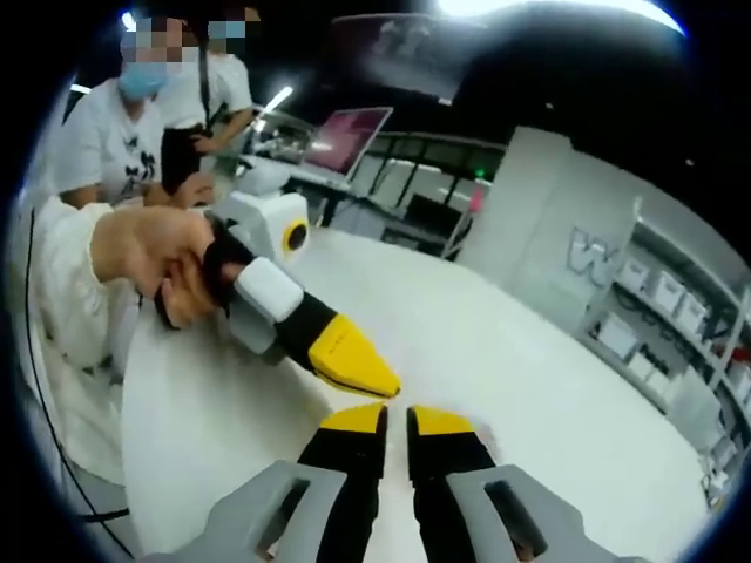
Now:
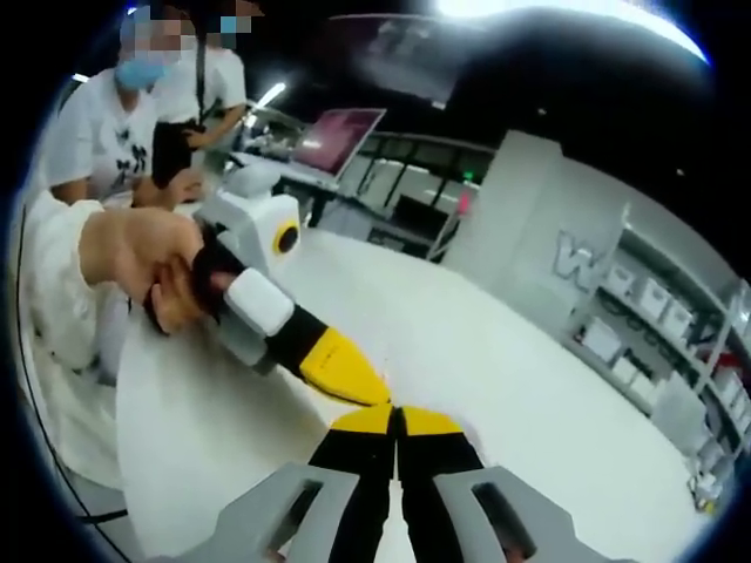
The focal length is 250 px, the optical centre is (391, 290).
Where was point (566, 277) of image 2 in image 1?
[580, 272]
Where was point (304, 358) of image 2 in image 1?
[313, 343]
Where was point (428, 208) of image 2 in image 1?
[442, 206]
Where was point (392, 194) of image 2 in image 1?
[405, 193]
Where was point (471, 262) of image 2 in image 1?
[484, 259]
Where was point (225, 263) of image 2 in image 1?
[236, 254]
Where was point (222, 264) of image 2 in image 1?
[233, 255]
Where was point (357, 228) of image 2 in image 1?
[369, 227]
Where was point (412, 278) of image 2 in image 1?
[425, 275]
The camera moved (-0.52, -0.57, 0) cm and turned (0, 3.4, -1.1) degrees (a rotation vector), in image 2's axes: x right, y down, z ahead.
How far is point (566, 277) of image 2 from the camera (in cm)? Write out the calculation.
Same point in image 1: (580, 272)
Lens distortion: too large to triangulate
Estimated depth ≈ 219.2 cm
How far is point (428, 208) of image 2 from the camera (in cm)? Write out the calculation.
Same point in image 1: (442, 206)
Lens distortion: small
With the camera's turn undone = (442, 206) rotated by (0, -3.4, 1.1) degrees = (428, 208)
Shift in x = 428 − 428 = 0 px, too small to triangulate
Estimated depth ≈ 313.3 cm
